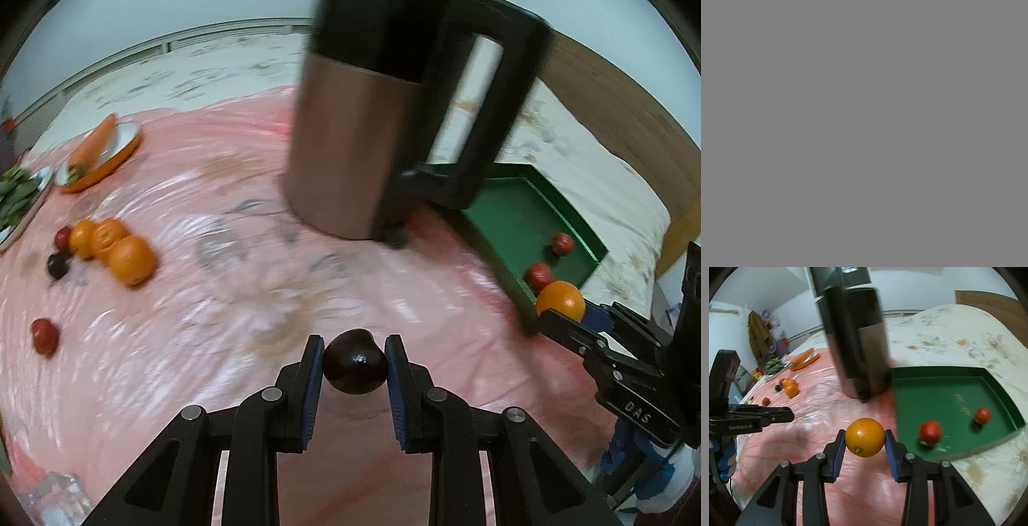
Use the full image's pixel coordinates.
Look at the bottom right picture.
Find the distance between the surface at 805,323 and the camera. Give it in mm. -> Close to 1644 mm.
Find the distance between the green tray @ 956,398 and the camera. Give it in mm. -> Close to 209 mm.
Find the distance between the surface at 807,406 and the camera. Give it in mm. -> Close to 274 mm.
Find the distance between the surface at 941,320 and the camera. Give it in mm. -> Close to 547 mm.
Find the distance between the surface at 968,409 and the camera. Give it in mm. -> Close to 180 mm.
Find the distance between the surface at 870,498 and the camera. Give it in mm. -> Close to 106 mm.
